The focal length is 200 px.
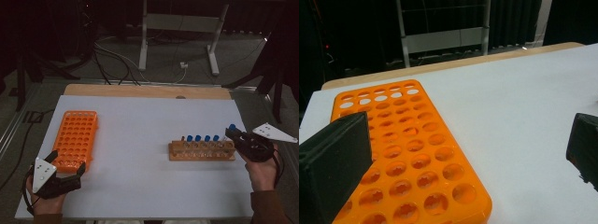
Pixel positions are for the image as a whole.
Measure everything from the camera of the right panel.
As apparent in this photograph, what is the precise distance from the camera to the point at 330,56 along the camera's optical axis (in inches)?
66.07

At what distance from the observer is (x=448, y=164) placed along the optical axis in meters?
0.18

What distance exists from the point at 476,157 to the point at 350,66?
1949mm

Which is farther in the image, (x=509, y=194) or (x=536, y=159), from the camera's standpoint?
(x=536, y=159)

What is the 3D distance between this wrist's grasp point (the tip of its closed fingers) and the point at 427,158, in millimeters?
89

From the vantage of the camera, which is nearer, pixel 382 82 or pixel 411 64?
pixel 382 82

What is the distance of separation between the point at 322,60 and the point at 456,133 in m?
1.32

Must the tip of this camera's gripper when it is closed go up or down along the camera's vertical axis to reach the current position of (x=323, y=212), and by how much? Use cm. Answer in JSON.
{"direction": "down", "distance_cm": 2.2}

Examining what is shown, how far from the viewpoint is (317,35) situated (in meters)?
1.20

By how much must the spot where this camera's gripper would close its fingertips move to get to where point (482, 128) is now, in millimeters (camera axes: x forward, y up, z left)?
(184, -17, -39)

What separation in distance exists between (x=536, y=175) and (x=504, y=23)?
7.916 feet

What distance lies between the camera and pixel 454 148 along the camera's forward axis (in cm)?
19.6

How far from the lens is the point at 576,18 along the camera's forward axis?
4.121 ft

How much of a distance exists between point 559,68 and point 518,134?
0.28 metres

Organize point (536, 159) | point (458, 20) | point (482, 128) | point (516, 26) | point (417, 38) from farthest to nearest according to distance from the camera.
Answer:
1. point (516, 26)
2. point (458, 20)
3. point (417, 38)
4. point (482, 128)
5. point (536, 159)

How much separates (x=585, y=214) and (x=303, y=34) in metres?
1.47

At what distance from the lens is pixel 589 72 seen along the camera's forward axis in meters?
0.45

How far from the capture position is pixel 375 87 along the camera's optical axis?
12.21 inches

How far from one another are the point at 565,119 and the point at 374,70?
5.531 ft

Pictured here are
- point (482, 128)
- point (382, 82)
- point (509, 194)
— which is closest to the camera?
point (509, 194)

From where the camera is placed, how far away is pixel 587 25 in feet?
3.93

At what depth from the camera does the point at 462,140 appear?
0.28 meters

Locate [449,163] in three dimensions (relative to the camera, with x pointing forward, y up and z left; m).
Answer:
(0.180, -0.046, -0.001)

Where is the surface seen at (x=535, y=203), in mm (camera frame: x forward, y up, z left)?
(198, -90, -85)

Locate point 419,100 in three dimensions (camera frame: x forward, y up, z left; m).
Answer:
(0.281, 0.016, 0.041)

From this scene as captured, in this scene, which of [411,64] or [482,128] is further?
[411,64]

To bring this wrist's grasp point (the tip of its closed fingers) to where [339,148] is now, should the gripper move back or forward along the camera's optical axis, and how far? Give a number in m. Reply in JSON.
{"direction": "back", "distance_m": 0.047}
